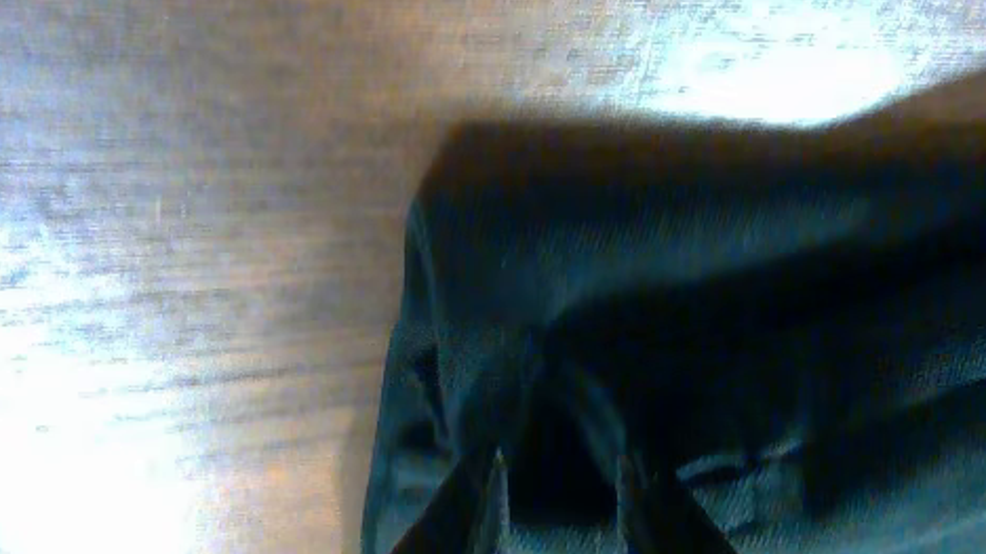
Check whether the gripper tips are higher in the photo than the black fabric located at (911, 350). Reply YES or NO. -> NO
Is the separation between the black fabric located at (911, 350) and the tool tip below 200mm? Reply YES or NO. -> YES
